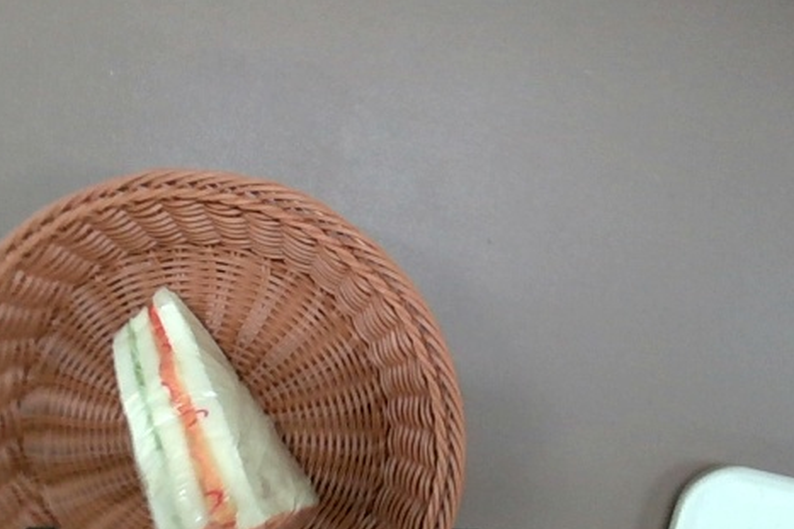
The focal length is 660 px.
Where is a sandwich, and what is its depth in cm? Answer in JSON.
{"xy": [203, 436], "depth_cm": 30.2}
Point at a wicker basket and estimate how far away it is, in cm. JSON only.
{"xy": [16, 339], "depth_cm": 37.5}
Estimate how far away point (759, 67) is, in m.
0.380
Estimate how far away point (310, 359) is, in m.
0.384
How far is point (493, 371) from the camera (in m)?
0.399
